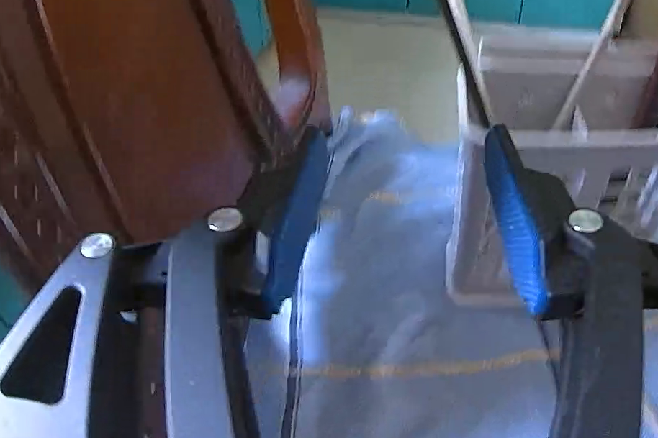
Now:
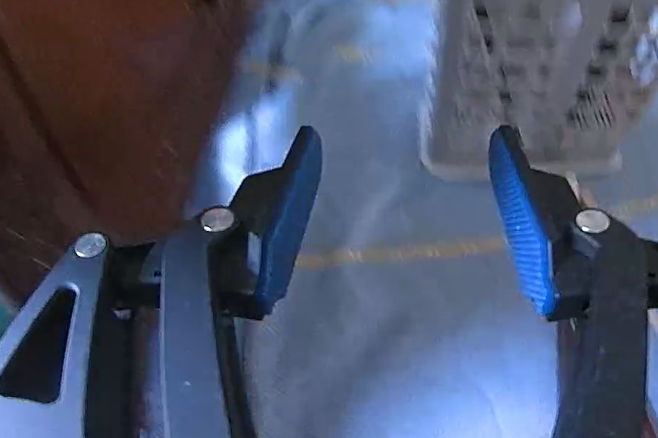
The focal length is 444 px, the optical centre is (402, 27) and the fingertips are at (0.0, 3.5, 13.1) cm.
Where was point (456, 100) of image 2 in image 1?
[479, 245]
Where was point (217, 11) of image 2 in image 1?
[268, 159]
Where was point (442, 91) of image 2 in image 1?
[466, 239]
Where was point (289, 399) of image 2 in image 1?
out of view
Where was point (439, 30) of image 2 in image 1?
[464, 193]
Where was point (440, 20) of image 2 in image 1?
[466, 186]
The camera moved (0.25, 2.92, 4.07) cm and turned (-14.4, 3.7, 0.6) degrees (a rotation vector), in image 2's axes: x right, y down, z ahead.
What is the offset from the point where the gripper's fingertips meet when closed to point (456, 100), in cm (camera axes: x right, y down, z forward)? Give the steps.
Same point in image 1: (479, 245)
Lens distortion: too large to triangulate
Estimated depth ≈ 22.6 cm
Right of the camera = (x − centre x) × depth ÷ focal length = (456 − 402) × 22.6 ÷ 444 = 2.7 cm
Down from the camera = (y − centre y) × depth ÷ focal length = (100 − 27) × 22.6 ÷ 444 = 3.7 cm
From the fingertips = (right, down, depth) − fingertips = (2.7, 3.7, 22.6) − (0.0, 3.5, 13.1) = (2.7, 0.2, 9.5) cm
Between the fingers? no
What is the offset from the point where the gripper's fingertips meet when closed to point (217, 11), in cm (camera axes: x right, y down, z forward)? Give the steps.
Same point in image 1: (268, 159)
Lens distortion: too large to triangulate
Estimated depth ≈ 22.3 cm
Right of the camera ≈ -9.9 cm
Down from the camera ≈ -0.9 cm
From the fingertips = (right, down, depth) − fingertips = (-9.9, -0.9, 22.3) − (0.0, 3.5, 13.1) = (-9.9, -4.4, 9.2) cm
Between the fingers? no
